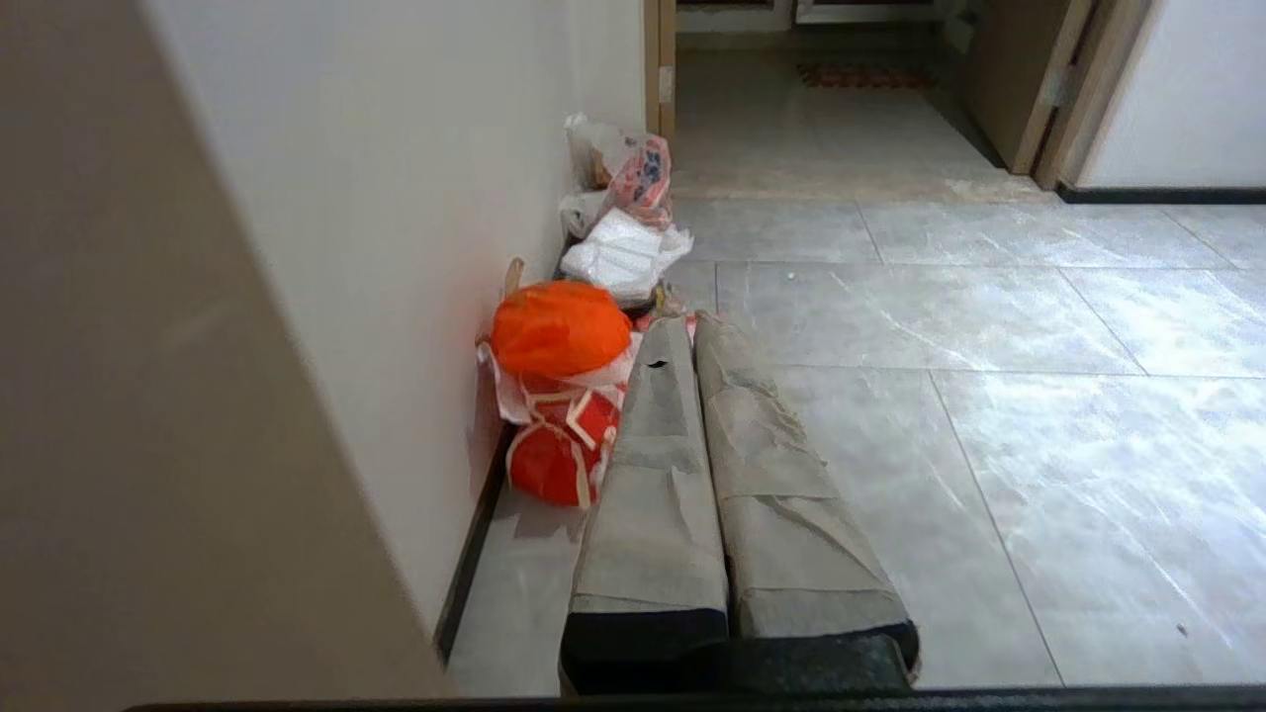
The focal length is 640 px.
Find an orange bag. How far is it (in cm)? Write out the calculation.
Location: (560, 322)
Endpoints: (493, 329), (630, 329)
Size in pixels = 630 - 493 = 137 px
Real size ≈ 19.3 cm
Depth = focal length * real size / size in pixels = 640 * 19.3 / 137 = 90.2 cm
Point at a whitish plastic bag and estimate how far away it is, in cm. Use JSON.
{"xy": [626, 253], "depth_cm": 133.7}
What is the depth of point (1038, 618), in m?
0.831
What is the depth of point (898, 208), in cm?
177.6
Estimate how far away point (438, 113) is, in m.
0.757
